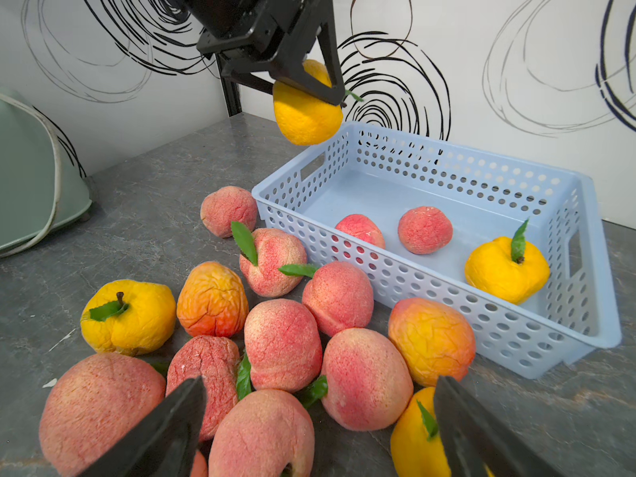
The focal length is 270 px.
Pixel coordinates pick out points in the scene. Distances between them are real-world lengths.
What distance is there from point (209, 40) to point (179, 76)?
0.549 metres

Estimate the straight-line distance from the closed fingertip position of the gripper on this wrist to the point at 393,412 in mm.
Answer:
118

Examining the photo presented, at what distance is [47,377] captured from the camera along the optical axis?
0.834 ft

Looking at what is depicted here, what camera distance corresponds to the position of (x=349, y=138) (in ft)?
1.556

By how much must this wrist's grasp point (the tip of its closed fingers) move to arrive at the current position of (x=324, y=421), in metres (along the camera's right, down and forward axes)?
(0.004, 0.092, 0.128)

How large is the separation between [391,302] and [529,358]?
0.121 metres

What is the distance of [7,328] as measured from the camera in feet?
0.954

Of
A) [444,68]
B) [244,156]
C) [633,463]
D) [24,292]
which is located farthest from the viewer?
[244,156]

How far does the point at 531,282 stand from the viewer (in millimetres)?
252

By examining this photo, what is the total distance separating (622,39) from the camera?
33.8 centimetres

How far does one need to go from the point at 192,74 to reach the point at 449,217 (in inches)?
26.86

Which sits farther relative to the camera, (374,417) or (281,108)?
(281,108)

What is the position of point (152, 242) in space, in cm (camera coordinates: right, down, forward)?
(-23.6, 0.5, 38.2)

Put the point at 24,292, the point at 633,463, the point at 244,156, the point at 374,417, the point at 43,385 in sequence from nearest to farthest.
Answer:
the point at 374,417
the point at 633,463
the point at 43,385
the point at 24,292
the point at 244,156

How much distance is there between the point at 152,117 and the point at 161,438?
734 millimetres

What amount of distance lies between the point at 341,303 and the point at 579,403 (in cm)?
22.0

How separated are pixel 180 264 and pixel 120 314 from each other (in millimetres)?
123

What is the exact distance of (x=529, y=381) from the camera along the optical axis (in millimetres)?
243

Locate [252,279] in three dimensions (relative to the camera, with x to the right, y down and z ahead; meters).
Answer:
(-0.069, 0.040, 0.280)

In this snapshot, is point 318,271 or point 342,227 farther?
point 342,227

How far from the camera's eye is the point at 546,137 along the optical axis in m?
0.426

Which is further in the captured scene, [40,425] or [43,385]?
[43,385]

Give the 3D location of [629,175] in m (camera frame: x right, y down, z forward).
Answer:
(0.459, -0.087, 0.390)

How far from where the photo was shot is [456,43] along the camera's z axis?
1.428 ft

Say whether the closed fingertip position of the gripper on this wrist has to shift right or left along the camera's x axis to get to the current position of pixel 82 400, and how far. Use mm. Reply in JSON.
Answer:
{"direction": "left", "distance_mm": 157}

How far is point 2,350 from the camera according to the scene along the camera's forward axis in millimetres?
274

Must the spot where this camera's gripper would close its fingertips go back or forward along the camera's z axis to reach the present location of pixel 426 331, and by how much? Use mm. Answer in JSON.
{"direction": "forward", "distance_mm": 115}
